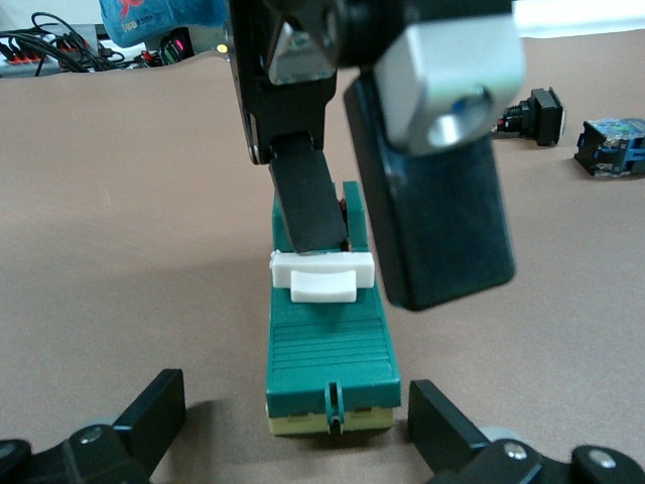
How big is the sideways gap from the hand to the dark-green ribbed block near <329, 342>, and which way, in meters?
Right: 0.012 m
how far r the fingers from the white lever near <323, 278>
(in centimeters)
5.6 cm
